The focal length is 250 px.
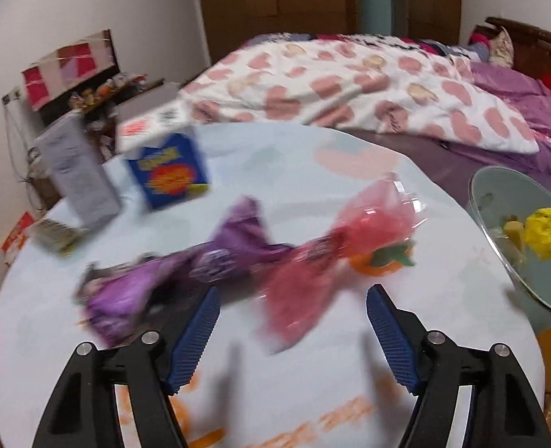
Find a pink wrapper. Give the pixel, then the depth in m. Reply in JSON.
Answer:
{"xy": [313, 270], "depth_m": 0.134}

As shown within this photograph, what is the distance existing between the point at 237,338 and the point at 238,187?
0.14 metres

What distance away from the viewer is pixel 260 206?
0.22m

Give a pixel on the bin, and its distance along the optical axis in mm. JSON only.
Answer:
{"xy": [492, 189], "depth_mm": 245}

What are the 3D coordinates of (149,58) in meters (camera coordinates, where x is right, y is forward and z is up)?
(-1.495, 2.141, 1.886)

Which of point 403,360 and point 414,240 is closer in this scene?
point 403,360

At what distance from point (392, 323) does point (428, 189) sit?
0.546 feet

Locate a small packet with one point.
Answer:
(56, 236)

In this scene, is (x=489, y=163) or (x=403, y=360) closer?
(x=403, y=360)

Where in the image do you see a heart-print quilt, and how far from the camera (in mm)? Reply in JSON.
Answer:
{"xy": [354, 88], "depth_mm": 609}

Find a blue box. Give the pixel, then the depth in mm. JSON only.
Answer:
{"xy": [169, 173], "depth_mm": 225}

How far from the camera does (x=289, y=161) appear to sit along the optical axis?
0.807 ft

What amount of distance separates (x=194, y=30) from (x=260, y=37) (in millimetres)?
2242

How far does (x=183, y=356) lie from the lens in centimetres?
7.0

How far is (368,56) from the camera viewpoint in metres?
0.83

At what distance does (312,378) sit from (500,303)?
0.14 meters

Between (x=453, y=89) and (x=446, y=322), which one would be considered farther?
(x=453, y=89)

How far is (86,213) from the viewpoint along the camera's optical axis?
0.732 ft

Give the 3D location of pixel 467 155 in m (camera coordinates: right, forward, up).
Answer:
(0.553, 0.548, 0.203)

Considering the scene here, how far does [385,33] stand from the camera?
2659 mm

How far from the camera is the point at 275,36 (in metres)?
1.48

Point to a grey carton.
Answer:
(78, 173)

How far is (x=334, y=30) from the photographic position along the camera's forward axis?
7.379ft
